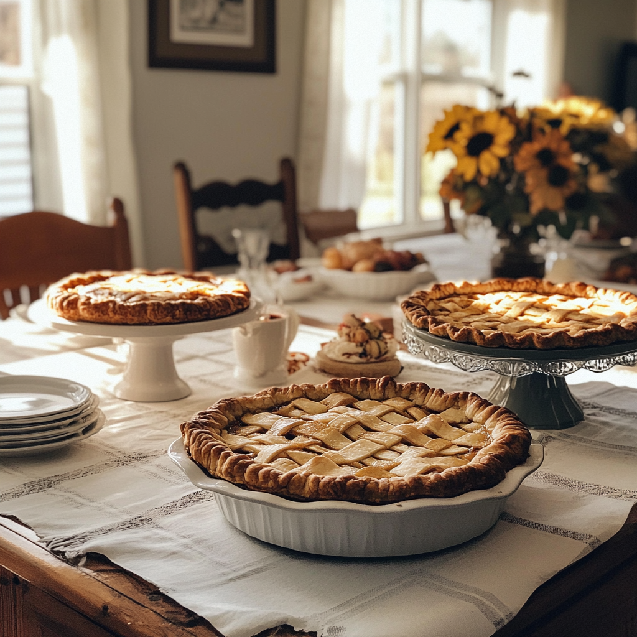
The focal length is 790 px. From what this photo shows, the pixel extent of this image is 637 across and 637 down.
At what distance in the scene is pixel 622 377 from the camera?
1323 millimetres

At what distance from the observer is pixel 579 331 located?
976mm

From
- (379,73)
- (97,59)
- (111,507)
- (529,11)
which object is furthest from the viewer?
(529,11)

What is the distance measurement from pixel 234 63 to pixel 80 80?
2.81 ft

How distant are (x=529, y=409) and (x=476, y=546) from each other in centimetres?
38

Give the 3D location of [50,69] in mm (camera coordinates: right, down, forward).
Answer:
(-968, -899, 2859)

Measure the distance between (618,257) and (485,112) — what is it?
672 mm

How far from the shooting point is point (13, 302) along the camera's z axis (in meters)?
2.05

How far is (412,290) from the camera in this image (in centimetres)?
193

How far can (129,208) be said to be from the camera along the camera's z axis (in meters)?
3.15

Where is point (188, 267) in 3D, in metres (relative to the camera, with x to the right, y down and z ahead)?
(-0.41, -0.16, 2.47)

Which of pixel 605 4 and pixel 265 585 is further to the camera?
pixel 605 4

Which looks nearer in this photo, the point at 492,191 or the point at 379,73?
the point at 492,191

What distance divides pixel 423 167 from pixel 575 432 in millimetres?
3944

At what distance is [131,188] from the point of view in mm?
3129

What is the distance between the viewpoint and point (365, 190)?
4.09 meters

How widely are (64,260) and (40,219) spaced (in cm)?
12

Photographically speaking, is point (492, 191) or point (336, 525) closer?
point (336, 525)

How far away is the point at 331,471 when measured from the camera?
0.74 m

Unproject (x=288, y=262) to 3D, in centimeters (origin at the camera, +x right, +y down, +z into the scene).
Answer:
(-9, -16, 230)

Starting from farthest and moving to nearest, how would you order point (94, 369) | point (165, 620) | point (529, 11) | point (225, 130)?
point (529, 11) → point (225, 130) → point (94, 369) → point (165, 620)

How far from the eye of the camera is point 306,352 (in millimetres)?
1465

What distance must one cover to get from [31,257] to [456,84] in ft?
11.6
